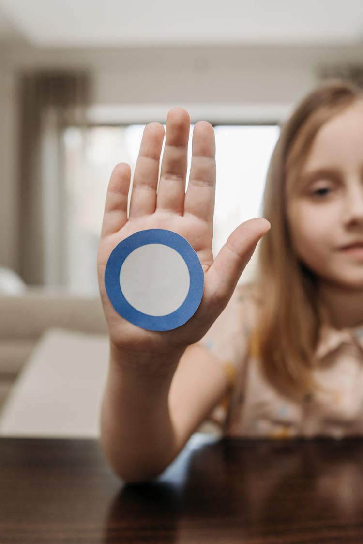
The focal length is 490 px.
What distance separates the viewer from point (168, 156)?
0.41 metres

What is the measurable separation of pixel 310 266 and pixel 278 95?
434 centimetres

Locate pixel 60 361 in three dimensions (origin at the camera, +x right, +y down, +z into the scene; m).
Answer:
(-0.36, 0.27, 1.48)

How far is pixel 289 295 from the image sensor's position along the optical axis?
837mm

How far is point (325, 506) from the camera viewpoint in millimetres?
449

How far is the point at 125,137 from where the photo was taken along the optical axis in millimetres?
5008

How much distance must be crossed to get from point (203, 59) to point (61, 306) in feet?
11.6

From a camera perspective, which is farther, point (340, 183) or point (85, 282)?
point (85, 282)

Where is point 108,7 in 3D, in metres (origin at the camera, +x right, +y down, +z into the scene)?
(-0.56, -2.05, 3.82)

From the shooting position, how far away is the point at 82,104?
473cm

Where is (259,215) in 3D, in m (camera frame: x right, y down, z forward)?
(0.13, -0.09, 0.82)

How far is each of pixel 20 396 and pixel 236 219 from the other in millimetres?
2936

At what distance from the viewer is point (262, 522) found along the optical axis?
16.3 inches

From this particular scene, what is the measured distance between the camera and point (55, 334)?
62.2 inches

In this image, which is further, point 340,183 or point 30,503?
point 340,183

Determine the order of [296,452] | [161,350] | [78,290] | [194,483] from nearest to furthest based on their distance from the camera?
[161,350], [194,483], [296,452], [78,290]

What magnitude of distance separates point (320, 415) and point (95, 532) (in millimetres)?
549

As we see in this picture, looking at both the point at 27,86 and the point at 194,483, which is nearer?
the point at 194,483

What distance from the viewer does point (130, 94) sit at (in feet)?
15.6

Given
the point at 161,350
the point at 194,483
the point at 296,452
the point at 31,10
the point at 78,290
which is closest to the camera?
the point at 161,350

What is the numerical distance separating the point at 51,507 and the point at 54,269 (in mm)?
4577

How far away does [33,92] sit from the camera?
185 inches

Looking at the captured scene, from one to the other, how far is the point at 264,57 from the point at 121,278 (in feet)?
15.7
